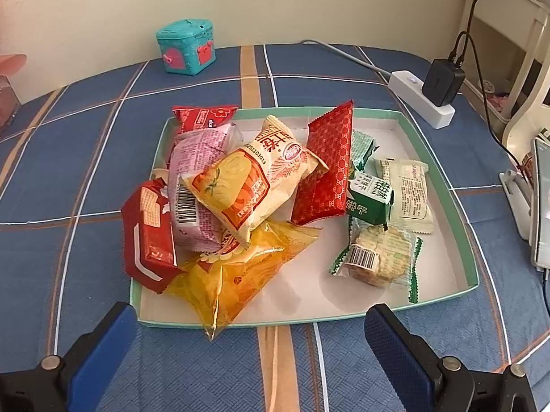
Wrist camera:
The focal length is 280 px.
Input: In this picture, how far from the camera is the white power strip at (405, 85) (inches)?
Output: 13.2 inches.
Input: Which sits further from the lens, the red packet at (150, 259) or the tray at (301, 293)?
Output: The tray.
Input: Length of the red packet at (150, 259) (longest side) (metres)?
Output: 0.080 metres.
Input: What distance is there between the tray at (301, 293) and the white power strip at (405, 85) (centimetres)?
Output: 35.8 centimetres.
